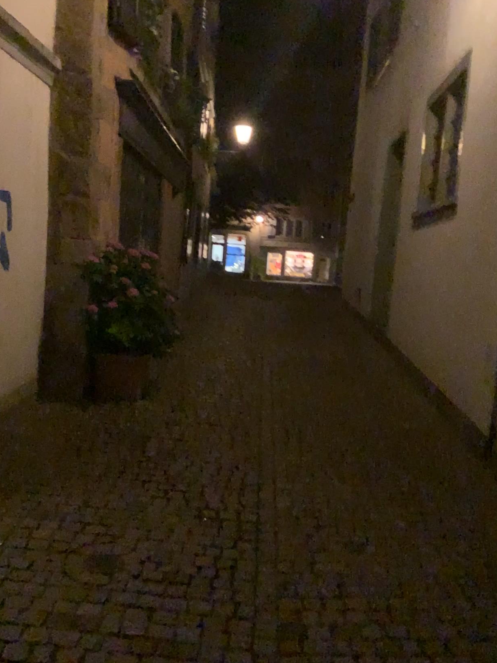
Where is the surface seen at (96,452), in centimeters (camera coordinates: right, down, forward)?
(-100, 80, 429)

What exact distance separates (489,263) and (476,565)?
7.58 ft

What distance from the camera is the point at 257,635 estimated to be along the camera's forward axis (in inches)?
101

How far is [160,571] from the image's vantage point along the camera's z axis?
9.75 feet

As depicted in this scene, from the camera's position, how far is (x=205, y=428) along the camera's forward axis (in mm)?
5000

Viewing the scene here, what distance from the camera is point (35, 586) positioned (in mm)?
2750

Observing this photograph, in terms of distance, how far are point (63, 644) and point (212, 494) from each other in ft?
5.02

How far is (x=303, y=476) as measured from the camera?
4.22 metres

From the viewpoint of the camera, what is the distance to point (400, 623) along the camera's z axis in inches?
105

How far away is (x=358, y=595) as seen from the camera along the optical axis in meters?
2.87

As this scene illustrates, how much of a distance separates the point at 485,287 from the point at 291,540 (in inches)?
96.1

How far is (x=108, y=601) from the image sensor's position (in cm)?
270

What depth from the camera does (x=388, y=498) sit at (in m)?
3.91

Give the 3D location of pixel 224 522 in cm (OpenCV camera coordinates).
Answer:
(-13, 104, 353)

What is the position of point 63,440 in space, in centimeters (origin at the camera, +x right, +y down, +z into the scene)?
(-126, 74, 442)
